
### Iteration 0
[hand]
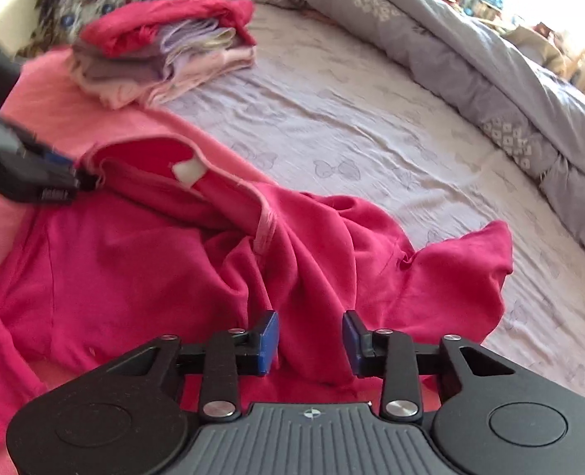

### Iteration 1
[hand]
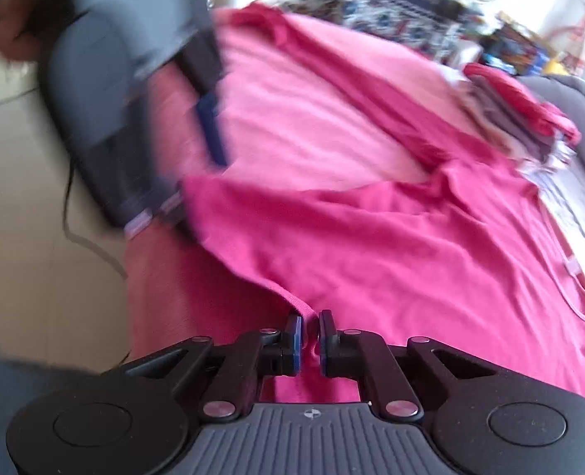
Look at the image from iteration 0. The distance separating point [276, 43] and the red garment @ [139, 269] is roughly 21.6 inches.
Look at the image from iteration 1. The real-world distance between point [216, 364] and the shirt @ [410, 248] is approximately 8.2 inches.
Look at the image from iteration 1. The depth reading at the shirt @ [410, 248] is 9.8 inches.
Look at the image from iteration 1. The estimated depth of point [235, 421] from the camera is 2.1 inches.
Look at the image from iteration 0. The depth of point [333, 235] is 8.4 inches.
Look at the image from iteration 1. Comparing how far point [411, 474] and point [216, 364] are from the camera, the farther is point [216, 364].
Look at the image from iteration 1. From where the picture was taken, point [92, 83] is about 3.1 inches away.
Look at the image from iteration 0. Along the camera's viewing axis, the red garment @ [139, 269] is 8.2 inches out.
